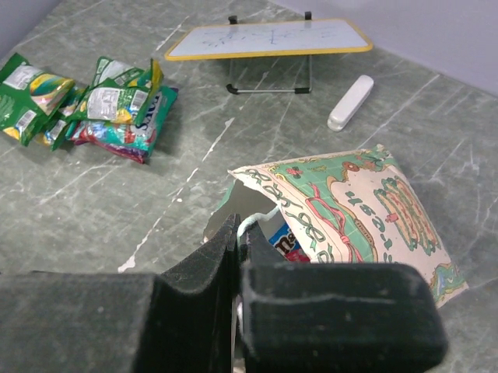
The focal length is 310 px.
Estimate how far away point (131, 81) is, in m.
0.512
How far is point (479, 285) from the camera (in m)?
0.440
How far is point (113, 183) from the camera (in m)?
0.527
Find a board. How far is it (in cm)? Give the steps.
Position in the image: (268, 37)
Opposite edges: (175, 44), (362, 35)
Apparent span = √((362 - 175)² + (44 - 35)²) = 187 px
Physical span ≈ 29.7 cm
Depth = focal length × physical span / apparent span = 310 × 29.7 / 187 = 49.2 cm
